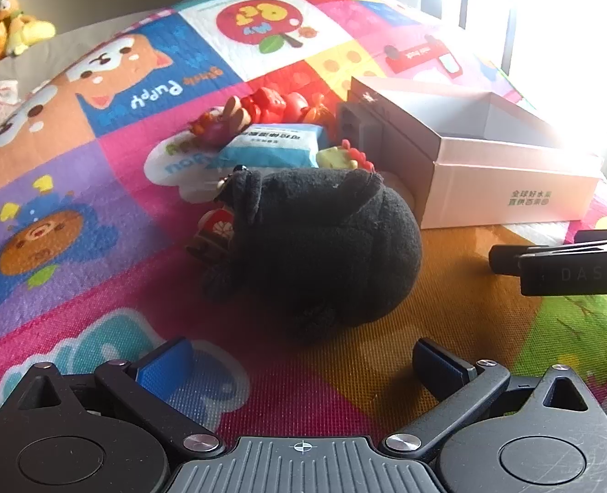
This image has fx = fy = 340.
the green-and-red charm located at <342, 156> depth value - 9.0 in
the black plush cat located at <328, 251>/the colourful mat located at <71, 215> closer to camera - The black plush cat
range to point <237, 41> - 16.6 in
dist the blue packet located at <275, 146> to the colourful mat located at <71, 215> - 7.4 in
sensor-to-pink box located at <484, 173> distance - 8.4 in
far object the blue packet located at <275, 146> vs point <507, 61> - Point <507, 61>
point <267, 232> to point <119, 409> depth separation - 2.8 in
